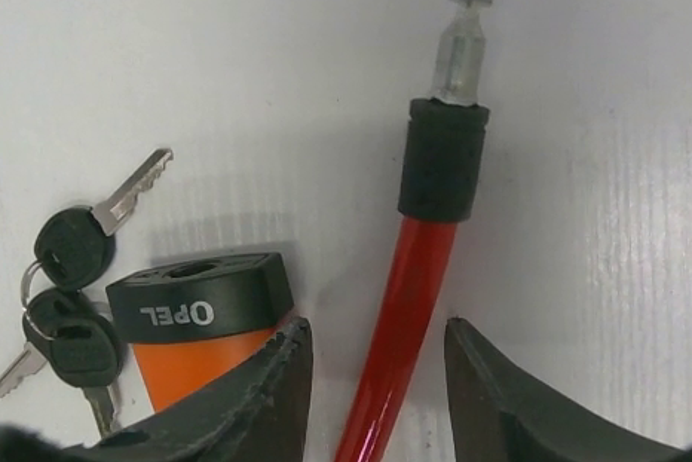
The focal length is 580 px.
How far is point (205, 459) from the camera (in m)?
0.064
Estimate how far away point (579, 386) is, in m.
0.147
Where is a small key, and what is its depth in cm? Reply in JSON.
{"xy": [74, 248], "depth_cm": 16.5}
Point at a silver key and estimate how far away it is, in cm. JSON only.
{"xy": [113, 211], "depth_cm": 16.6}
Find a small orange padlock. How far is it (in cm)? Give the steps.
Position in the image: (193, 318)
Edges: (133, 348), (286, 275)
Span in pixels = √((286 - 133)² + (348 - 275)²) = 170 px
True span ≈ 4.5 cm
Depth = focal length × true span / span in pixels = 580 × 4.5 / 170 = 15.4 cm
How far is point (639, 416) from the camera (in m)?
0.145
